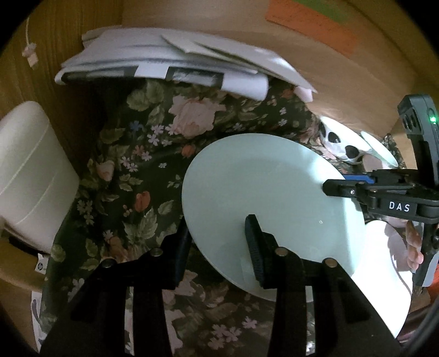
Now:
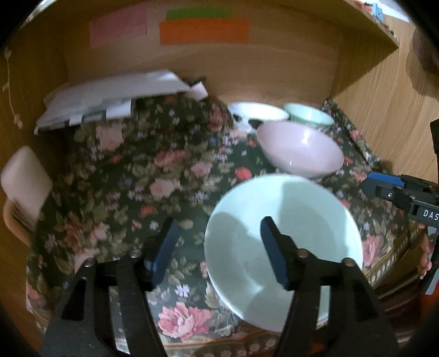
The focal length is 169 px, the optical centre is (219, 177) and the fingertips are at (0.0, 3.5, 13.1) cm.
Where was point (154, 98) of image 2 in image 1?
[272, 85]
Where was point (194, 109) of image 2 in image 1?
[302, 114]
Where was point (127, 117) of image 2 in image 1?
[239, 97]
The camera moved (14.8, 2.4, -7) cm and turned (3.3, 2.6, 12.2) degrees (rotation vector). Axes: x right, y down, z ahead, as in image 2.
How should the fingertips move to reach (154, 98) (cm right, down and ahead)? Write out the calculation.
In image 1: (272, 85)
Lens distortion: too large to triangulate
Depth ≈ 26.0 cm
Right of the camera ≈ -11.5 cm
Down from the camera ≈ -13.9 cm
Offset = (right, down, depth) - fingertips = (-11.5, -13.9, 26.0) - (0.0, 3.5, 13.1) = (-11.5, -17.4, 12.9) cm
Would the fingertips close on that exact spot? no
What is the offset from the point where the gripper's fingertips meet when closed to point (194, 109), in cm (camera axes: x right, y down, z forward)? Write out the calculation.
In image 1: (302, 114)
Lens distortion: too large to triangulate
Depth ≈ 31.5 cm
Right of the camera ≈ -4.9 cm
Down from the camera ≈ -13.6 cm
Offset = (right, down, depth) - fingertips = (-4.9, -13.6, 31.5) - (0.0, 3.5, 13.1) = (-4.9, -17.1, 18.4) cm
Would the fingertips close on that exact spot? no
